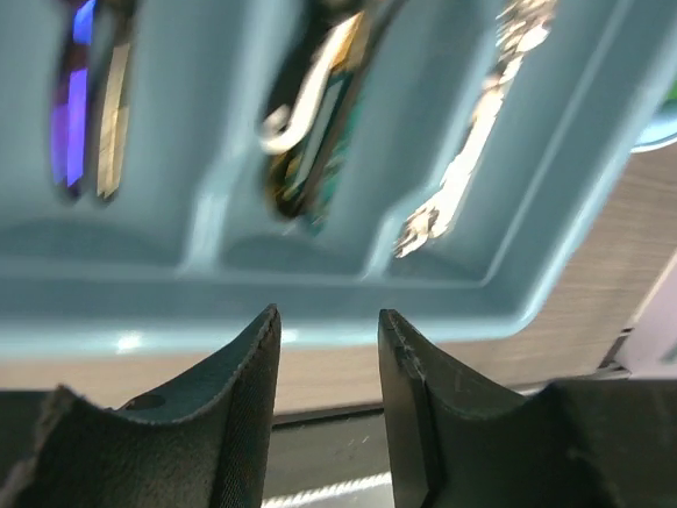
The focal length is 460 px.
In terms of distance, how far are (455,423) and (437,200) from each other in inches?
12.25

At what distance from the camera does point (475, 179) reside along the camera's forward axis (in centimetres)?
36.0

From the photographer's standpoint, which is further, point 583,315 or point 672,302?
point 672,302

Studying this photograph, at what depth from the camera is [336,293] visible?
296 mm

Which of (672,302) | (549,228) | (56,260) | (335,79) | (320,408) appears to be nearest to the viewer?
(56,260)

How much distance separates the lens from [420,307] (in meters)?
0.32

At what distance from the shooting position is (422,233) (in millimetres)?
363

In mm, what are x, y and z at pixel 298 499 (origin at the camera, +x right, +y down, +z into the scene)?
(-46, 280, 514)

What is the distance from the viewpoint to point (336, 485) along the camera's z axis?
0.53 m

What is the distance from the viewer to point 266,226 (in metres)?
0.31

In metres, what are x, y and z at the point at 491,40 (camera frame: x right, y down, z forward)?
(0.080, -0.112, 0.238)

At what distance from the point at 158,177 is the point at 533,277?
0.881ft

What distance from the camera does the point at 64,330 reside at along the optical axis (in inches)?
8.18

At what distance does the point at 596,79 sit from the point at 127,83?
289mm

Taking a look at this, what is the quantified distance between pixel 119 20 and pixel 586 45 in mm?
285

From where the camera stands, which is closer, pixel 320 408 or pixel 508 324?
pixel 508 324

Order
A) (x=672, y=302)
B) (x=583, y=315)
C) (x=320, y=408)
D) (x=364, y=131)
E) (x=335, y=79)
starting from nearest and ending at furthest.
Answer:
(x=335, y=79)
(x=364, y=131)
(x=320, y=408)
(x=583, y=315)
(x=672, y=302)

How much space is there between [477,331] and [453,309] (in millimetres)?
25

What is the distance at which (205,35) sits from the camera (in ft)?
0.71

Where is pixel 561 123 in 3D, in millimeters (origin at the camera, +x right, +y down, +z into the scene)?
(156, -91, 318)

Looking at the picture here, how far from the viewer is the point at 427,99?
0.866ft

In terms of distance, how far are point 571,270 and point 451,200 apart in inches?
9.38

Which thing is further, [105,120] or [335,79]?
[335,79]
